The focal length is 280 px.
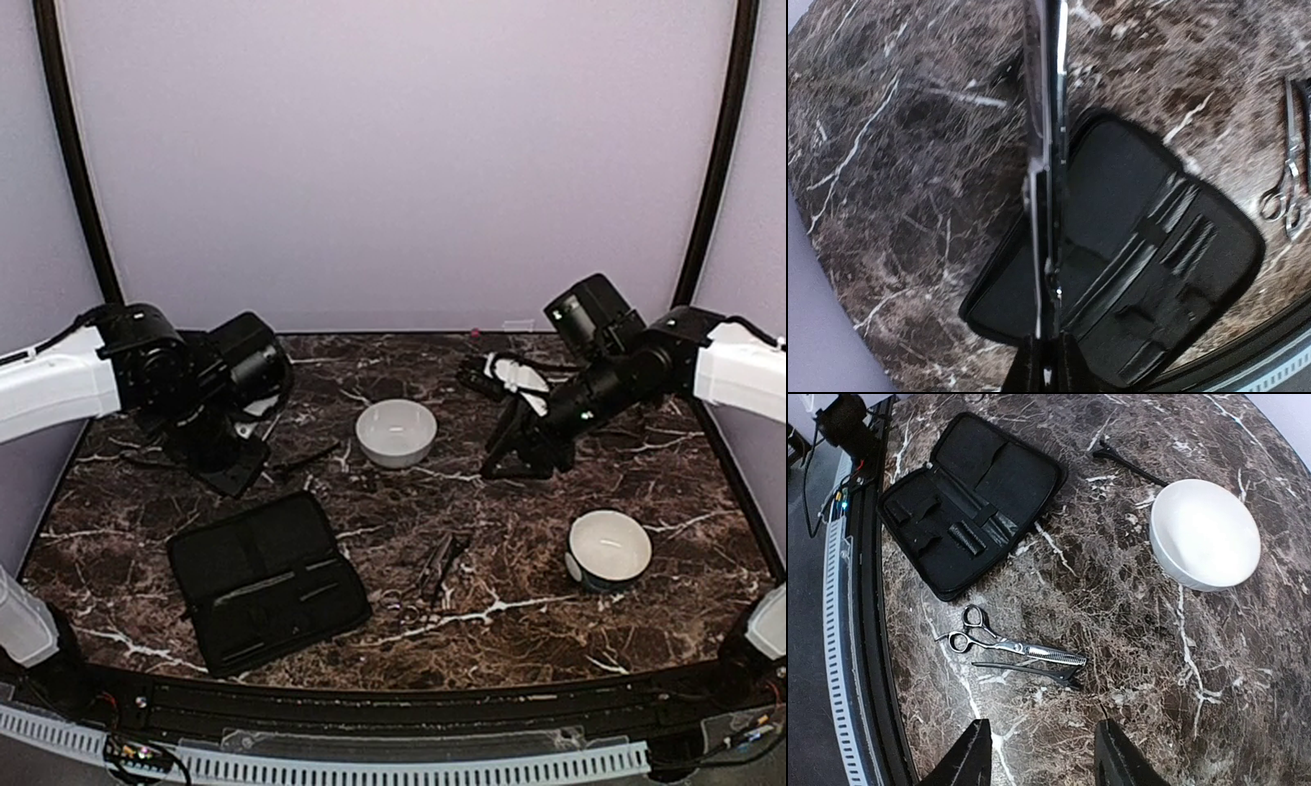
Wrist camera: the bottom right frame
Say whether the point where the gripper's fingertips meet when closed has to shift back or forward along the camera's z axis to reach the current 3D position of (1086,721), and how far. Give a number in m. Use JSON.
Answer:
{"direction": "forward", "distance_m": 0.163}

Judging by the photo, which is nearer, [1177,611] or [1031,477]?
[1177,611]

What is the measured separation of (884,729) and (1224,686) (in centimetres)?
39.7

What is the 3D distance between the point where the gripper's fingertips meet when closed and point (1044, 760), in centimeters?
19.7

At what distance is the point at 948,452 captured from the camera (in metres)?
0.365

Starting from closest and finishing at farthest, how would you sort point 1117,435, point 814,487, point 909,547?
point 909,547
point 1117,435
point 814,487

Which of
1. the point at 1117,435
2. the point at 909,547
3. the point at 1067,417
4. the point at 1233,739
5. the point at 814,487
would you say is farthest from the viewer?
the point at 814,487

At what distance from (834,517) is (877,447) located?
15.2 centimetres

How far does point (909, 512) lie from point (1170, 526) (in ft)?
1.080

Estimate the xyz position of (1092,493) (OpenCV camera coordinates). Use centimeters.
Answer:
(6.4, -12.1, 33.0)

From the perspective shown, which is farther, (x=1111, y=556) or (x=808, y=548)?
(x=808, y=548)

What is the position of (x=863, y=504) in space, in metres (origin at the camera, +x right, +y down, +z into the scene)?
(-0.303, -0.145, 0.392)

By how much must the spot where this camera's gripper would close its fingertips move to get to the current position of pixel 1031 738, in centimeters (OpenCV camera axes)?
(-1.1, 9.8, 16.5)

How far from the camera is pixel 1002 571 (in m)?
0.316

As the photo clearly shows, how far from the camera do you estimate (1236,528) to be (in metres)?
0.238

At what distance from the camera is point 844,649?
314 millimetres

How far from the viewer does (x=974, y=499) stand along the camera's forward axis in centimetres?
34.0

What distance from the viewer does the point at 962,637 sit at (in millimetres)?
299

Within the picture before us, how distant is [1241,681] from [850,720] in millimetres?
477

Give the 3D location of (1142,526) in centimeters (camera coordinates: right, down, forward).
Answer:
(11.7, -7.5, 30.8)

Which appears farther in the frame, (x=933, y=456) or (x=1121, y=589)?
(x=933, y=456)

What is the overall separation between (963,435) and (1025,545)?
0.197 m

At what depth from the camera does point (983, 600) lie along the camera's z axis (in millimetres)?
309

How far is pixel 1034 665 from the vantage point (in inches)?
11.02

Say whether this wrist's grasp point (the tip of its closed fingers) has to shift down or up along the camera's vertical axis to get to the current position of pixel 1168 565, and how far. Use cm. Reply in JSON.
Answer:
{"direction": "up", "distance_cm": 7.5}

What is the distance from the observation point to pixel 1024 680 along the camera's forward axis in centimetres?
27.7

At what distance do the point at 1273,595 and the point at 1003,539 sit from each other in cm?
33.8
